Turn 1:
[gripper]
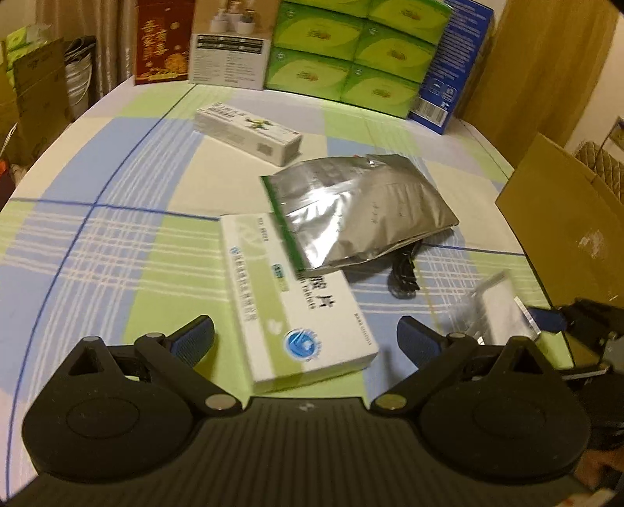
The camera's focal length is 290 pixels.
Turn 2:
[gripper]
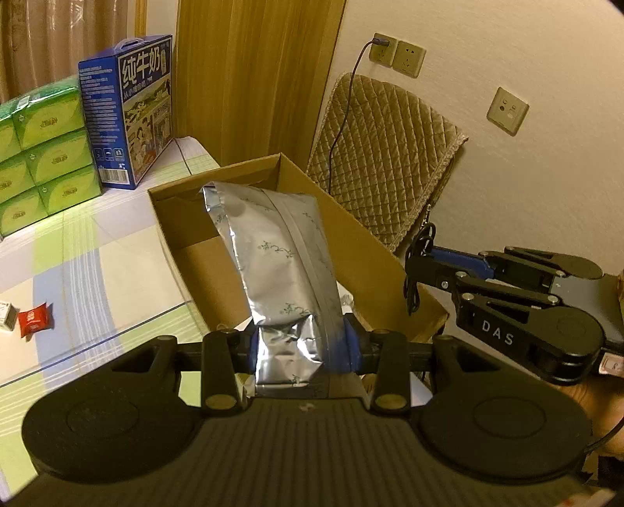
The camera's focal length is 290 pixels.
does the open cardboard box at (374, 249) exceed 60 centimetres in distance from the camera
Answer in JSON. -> {"estimate": false}
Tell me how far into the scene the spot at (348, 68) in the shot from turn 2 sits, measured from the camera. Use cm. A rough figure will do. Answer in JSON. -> {"estimate_cm": 75}
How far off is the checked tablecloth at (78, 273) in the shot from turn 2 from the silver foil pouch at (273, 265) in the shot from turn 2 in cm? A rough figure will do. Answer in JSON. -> {"estimate_cm": 44}
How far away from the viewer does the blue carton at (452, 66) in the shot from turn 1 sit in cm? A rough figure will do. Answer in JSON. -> {"estimate_cm": 39}
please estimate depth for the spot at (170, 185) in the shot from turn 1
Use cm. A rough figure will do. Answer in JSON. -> {"estimate_cm": 23}
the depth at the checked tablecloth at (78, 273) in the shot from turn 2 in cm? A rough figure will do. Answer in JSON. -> {"estimate_cm": 36}
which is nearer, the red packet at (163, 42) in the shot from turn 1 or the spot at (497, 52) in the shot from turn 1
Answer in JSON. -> {"estimate": "red packet at (163, 42) in the shot from turn 1"}
